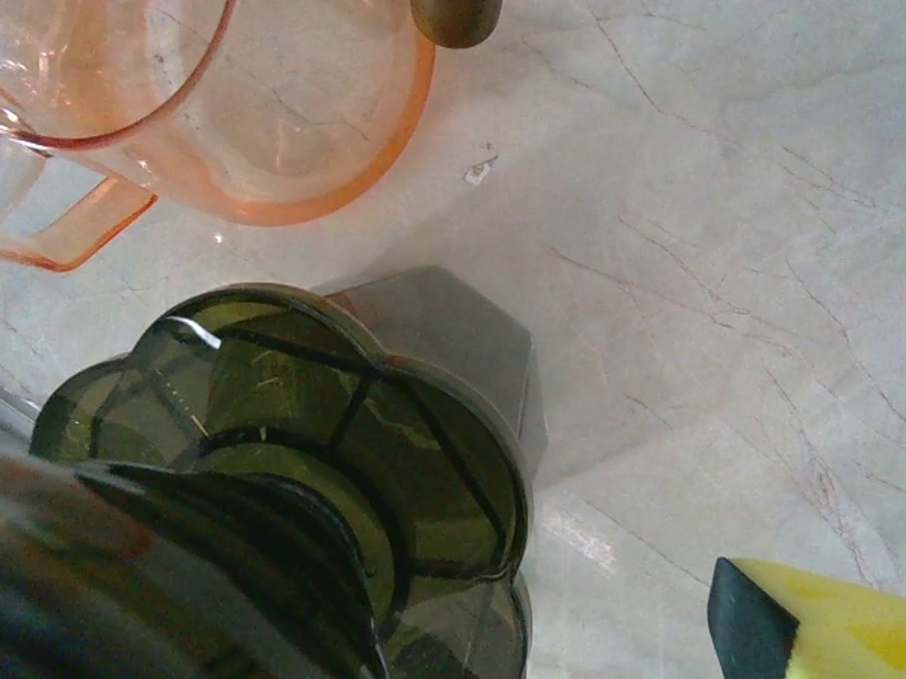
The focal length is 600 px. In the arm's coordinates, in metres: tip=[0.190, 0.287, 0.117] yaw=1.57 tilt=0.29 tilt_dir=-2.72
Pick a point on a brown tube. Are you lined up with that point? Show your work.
Brown tube: pixel (456, 23)
Spot straight below the gripper: (492, 562)
Offset right in the image ≈ -0.013 m
Offset up in the image ≈ 0.103 m
Image right, in the arm's axes = (cos(yaw), sin(yaw)) = (cos(1.57), sin(1.57)) = (0.001, 1.000)
Image up, in the arm's axes = (-sin(yaw), cos(yaw)) = (-1.000, 0.001)
Move = offset right × image right + offset up × image up = -0.013 × (0.001, 1.000) + 0.103 × (-1.000, 0.001) = (-0.103, -0.013) m
New position = tip + move = (0.190, 0.287) + (-0.103, -0.013) = (0.087, 0.274) m
Distance to move = √((-0.103)² + (-0.013)²) = 0.104 m
Lined up (within 0.02 m)? 0.104 ≥ 0.02, so no
